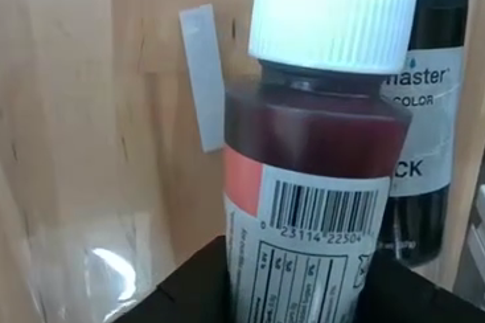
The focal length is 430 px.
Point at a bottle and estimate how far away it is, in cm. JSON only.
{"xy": [313, 130], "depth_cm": 6.4}
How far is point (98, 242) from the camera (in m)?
0.121
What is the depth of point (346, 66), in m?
0.065
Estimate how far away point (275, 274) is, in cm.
7.3
